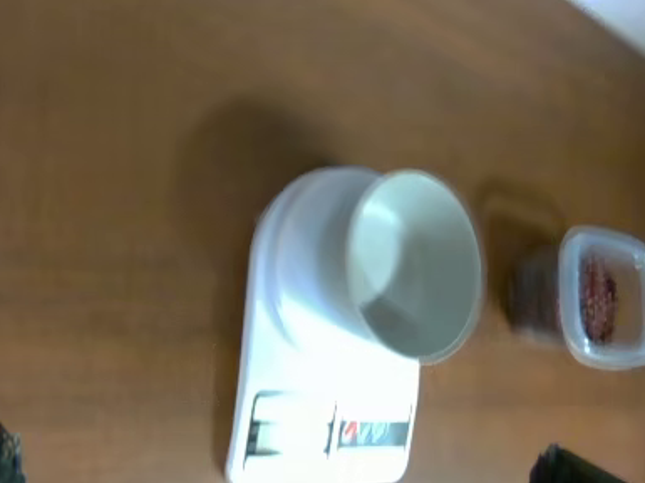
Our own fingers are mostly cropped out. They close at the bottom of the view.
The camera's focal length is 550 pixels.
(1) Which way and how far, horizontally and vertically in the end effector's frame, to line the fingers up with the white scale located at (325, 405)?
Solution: 0.029 m to the right, then 0.170 m down
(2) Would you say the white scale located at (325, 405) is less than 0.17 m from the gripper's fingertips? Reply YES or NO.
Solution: NO
